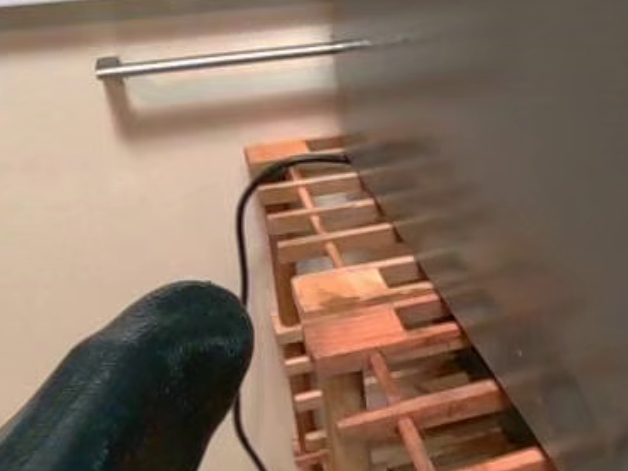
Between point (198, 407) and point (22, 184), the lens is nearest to point (198, 407).
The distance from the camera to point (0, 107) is 20.9 inches.
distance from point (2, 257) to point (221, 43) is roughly 10.0 inches
